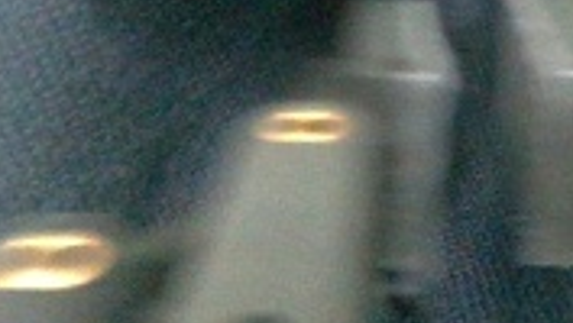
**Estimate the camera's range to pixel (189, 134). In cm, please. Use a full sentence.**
The z-distance from the camera to pixel (189, 134) is 11.8 cm.

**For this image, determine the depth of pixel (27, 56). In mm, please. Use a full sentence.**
Pixel (27, 56) lies at roughly 117 mm from the camera.

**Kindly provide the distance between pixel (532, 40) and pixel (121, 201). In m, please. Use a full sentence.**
Between pixel (532, 40) and pixel (121, 201), the distance is 0.067 m.

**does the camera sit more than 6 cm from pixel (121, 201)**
yep

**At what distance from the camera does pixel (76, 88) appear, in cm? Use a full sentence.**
Pixel (76, 88) sits 11.7 cm from the camera.

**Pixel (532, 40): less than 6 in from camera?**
yep

